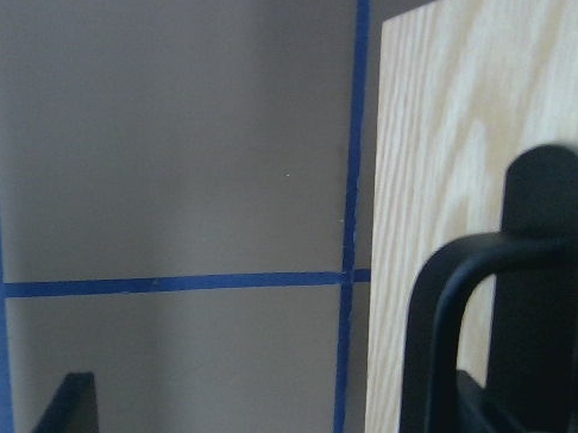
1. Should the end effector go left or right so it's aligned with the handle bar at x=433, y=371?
right
